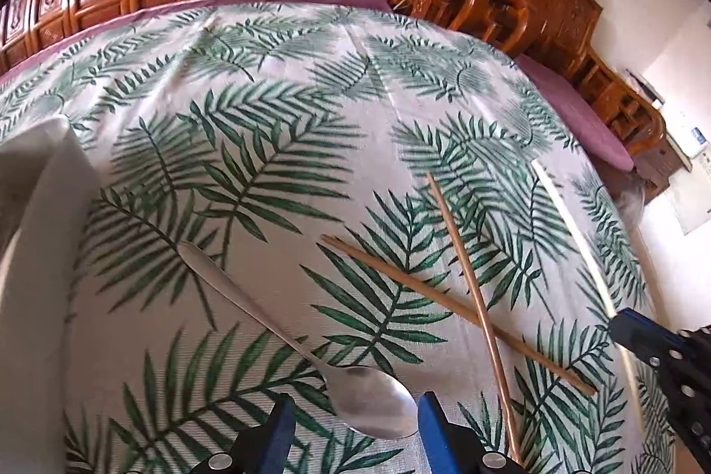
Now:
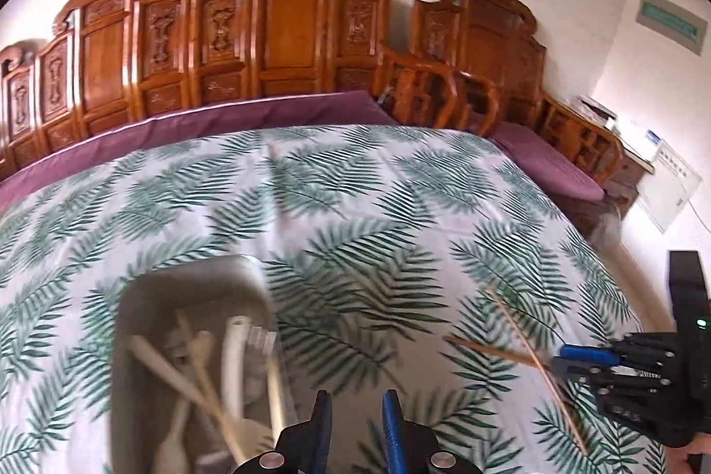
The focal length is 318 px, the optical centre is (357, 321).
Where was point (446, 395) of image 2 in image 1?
[288, 342]
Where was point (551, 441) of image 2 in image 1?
hidden
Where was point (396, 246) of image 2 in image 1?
[305, 113]
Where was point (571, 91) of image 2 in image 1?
[621, 61]
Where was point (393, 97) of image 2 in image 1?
[410, 5]
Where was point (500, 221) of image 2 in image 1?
[489, 122]
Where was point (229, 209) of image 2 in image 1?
[129, 78]
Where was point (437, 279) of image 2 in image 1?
[350, 159]
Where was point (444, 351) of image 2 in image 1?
[310, 265]
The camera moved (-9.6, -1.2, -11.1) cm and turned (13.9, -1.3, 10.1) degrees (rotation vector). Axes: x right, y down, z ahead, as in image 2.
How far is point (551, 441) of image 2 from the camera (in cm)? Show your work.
Match in image 1: hidden, so can't triangulate
Depth ≈ 23.0 cm
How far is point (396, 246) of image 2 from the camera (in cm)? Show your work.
Match in image 1: (305, 113)
Lens distortion: too large to triangulate
Depth ≈ 33.3 cm
